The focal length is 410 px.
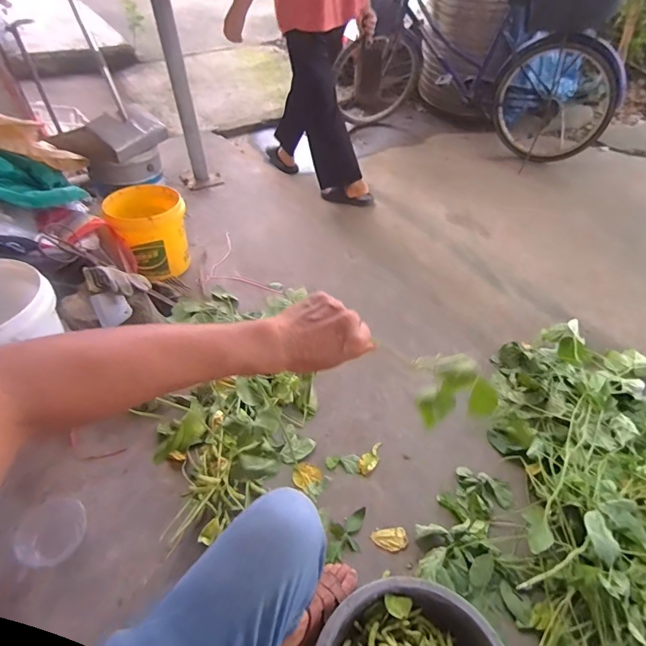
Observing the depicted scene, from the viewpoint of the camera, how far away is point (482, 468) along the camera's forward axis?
41.26 inches

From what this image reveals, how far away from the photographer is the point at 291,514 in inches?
18.63

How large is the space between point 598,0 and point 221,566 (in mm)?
2609

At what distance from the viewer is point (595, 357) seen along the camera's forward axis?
4.538 feet

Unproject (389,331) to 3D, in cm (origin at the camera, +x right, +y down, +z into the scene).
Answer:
(24.2, 3.1, 148.9)

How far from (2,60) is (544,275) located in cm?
234.3

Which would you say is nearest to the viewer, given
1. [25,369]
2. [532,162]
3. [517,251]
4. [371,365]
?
[25,369]

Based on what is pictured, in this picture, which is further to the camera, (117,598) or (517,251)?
(517,251)

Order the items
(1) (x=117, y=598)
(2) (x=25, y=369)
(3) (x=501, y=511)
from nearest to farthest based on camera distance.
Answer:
(2) (x=25, y=369) < (1) (x=117, y=598) < (3) (x=501, y=511)

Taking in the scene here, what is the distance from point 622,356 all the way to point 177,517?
1406 mm

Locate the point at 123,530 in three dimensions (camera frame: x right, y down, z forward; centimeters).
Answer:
(-44.2, 46.3, 91.3)

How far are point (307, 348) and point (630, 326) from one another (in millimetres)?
1438

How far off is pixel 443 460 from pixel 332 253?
1011 millimetres

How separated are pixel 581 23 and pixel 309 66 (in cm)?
130.4

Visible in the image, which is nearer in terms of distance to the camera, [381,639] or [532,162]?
[381,639]

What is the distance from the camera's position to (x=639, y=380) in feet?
4.11

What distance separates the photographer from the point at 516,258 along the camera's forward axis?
1822mm

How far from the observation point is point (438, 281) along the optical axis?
1.64 m

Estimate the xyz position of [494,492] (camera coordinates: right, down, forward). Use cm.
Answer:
(42.5, 42.0, 100.9)

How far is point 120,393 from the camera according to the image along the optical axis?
337mm

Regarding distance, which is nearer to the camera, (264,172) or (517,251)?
(517,251)

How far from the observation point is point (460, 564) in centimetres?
87.3

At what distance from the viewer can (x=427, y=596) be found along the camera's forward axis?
2.587 feet
